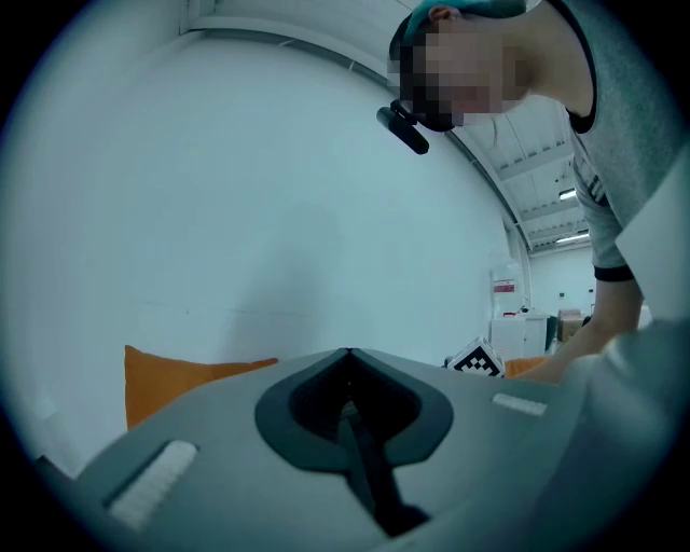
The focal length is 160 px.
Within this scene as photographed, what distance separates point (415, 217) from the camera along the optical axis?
748mm

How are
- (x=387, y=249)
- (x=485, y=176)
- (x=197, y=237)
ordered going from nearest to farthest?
(x=197, y=237) → (x=387, y=249) → (x=485, y=176)

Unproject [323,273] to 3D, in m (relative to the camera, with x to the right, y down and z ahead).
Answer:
(-0.067, -0.004, 0.499)

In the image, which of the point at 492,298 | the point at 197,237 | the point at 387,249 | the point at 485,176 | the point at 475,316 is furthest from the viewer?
the point at 485,176

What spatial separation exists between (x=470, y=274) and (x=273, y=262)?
3.873ft

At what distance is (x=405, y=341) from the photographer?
2.000 ft

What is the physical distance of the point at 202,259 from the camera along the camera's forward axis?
0.343 metres

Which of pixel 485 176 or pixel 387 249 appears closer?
pixel 387 249

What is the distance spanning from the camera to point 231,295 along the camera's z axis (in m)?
0.370

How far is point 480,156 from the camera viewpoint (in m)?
1.301

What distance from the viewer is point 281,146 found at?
0.483 m

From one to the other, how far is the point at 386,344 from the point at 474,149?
2.163m

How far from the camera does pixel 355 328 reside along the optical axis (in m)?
0.521

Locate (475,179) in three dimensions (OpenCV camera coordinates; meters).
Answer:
(1.506, -1.103, 1.426)

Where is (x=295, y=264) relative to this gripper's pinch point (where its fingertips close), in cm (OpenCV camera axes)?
(-15.3, -8.2, 35.3)

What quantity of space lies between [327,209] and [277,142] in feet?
1.070

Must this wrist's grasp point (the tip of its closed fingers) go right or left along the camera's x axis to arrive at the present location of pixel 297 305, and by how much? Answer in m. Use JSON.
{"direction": "left", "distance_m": 0.147}

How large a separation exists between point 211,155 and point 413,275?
0.882 m

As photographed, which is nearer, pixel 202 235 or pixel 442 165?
pixel 202 235

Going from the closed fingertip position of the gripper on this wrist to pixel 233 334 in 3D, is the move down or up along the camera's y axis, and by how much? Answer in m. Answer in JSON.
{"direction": "down", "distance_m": 0.102}

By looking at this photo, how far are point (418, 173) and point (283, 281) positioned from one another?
97.0cm

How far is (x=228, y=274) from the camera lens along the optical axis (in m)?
0.373

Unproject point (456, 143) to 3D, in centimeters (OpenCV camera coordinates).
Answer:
(122.6, -144.9, 130.2)

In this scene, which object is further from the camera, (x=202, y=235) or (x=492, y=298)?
(x=492, y=298)

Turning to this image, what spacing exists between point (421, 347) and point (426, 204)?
0.746 metres

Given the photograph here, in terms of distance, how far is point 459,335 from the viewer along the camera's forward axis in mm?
810

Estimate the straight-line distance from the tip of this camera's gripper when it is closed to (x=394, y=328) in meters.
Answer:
0.537
